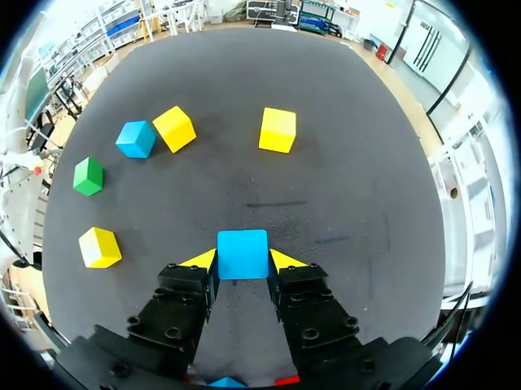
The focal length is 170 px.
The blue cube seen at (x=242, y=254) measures 3.0 cm across.
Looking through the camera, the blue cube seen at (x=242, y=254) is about 9.7 cm away.
